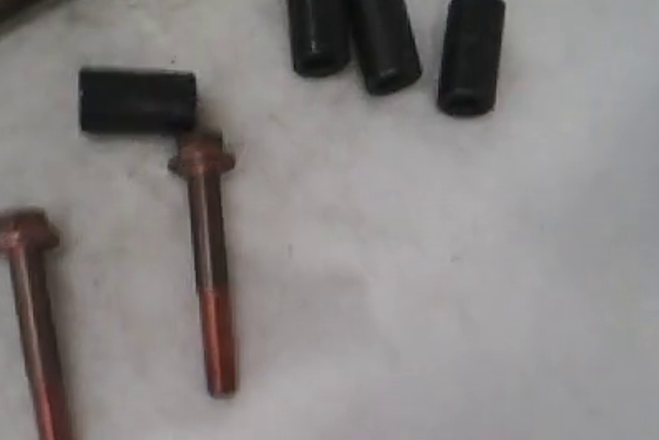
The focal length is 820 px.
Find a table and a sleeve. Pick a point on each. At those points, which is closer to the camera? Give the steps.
Table: at (571, 367), depth ≈ 25.5 cm
Sleeve: at (138, 102), depth ≈ 23.0 cm
Depths: 23.0 < 25.5
Answer: sleeve
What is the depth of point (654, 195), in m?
0.270
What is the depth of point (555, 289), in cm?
25.9
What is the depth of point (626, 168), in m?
0.270
